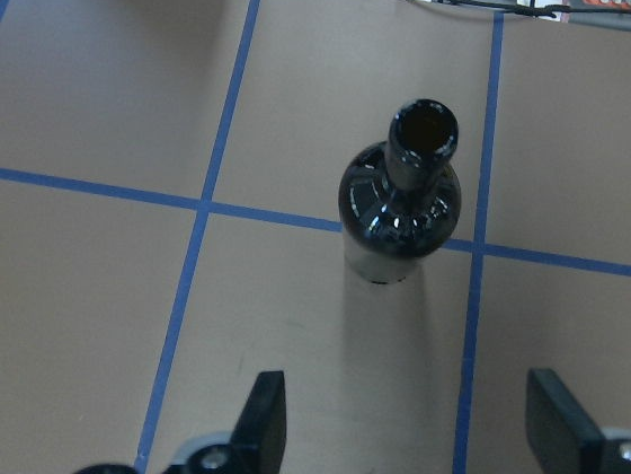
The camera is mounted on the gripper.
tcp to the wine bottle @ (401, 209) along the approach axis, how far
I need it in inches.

Around 4.4 in to go.

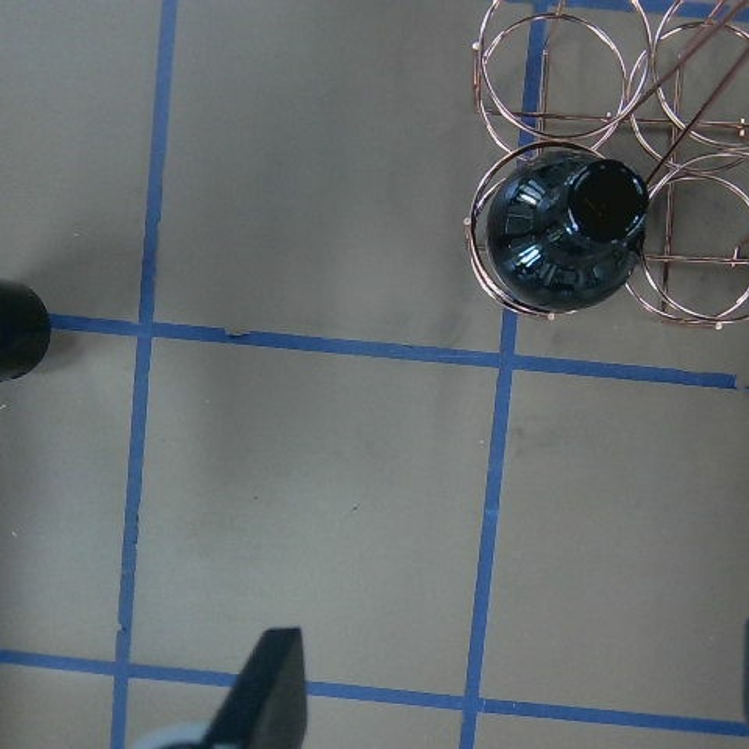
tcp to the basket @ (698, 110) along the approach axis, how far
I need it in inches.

Around 13.0 in to go.

